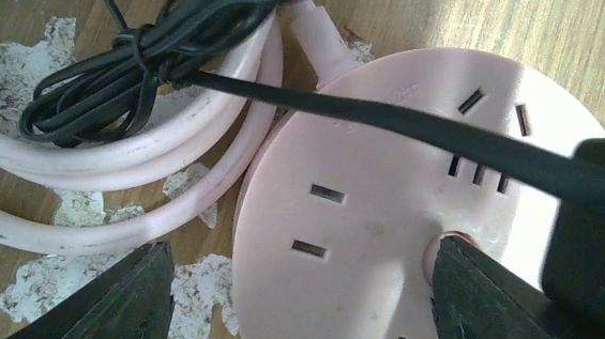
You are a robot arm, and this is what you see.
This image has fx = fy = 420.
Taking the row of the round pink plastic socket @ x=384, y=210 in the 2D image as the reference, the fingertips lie below it.
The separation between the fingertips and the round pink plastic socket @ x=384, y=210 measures 2.3 cm.
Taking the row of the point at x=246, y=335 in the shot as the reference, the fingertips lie above it.
